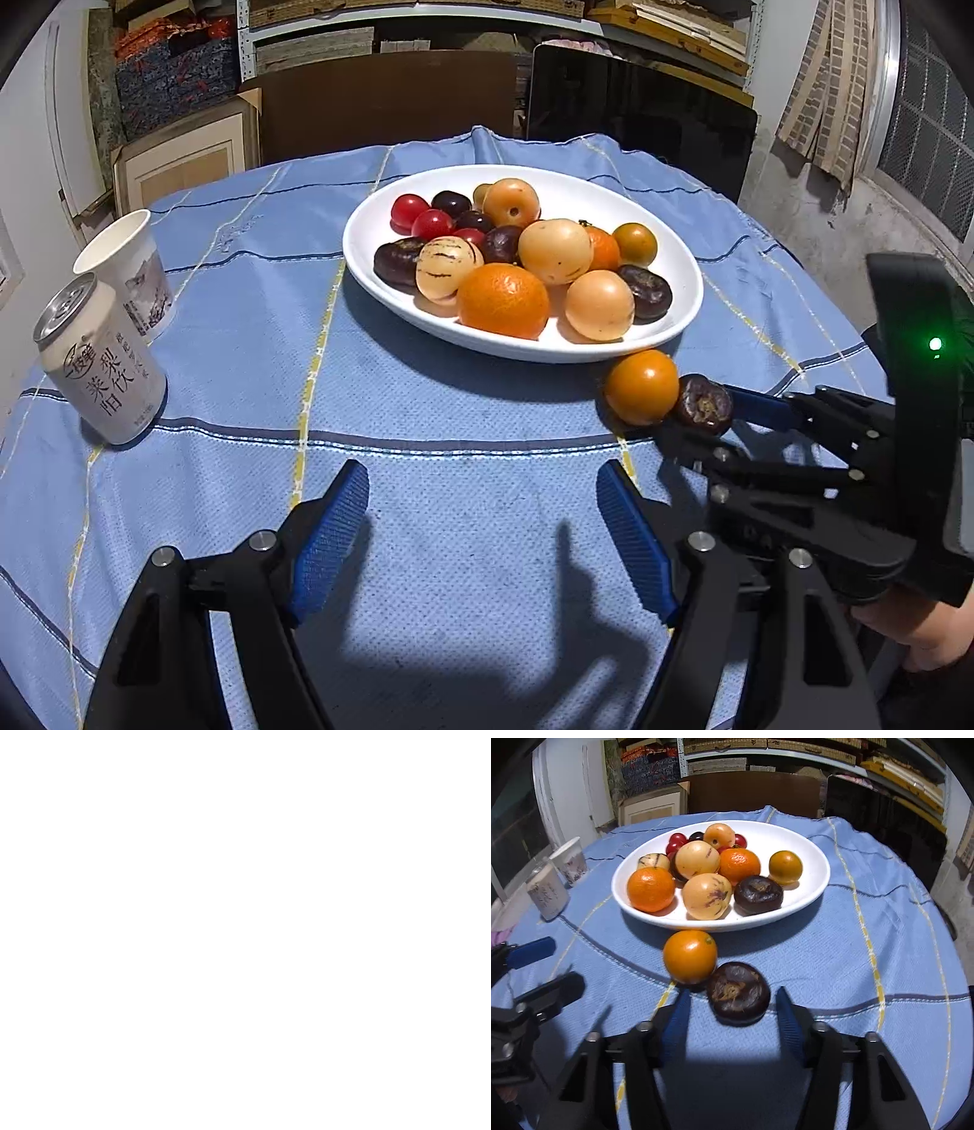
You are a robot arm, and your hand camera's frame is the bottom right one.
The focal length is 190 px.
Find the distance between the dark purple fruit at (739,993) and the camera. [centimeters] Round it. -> 11
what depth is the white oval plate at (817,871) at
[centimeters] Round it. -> 18
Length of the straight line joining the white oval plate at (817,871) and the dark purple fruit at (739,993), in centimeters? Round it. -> 16
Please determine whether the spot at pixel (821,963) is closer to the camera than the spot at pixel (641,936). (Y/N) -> Y
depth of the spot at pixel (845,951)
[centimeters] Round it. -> 14
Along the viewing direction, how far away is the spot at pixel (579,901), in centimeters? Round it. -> 22
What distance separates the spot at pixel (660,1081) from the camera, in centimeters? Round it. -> 9
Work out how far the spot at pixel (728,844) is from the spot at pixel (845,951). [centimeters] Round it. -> 18
